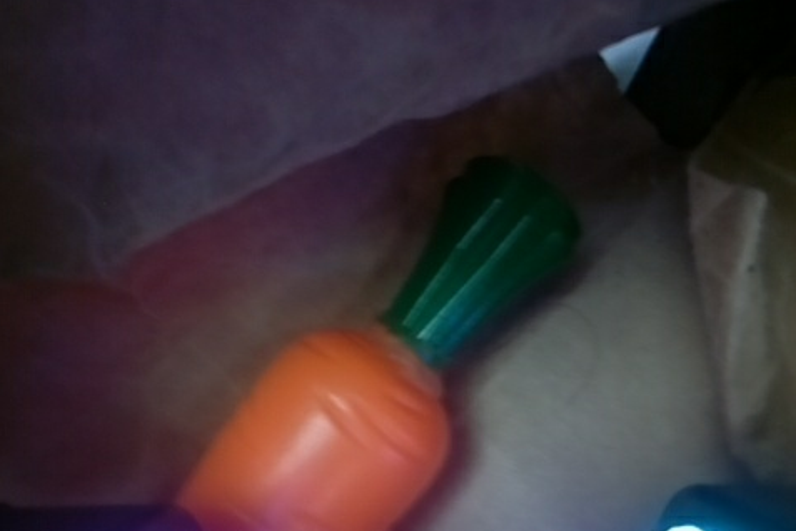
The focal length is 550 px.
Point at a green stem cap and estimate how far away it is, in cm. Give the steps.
Location: (479, 257)
Endpoints: (398, 334), (549, 183)
Size in pixels = √((549 - 398)² + (334 - 183)²) = 214 px
Physical size ≈ 3.1 cm
Depth = focal length × physical size / size in pixels = 550 × 3.1 / 214 = 8.0 cm
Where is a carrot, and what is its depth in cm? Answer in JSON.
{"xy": [329, 478], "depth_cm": 7.5}
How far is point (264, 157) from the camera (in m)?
0.062
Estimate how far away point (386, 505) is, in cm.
7.7
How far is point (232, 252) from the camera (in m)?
0.087
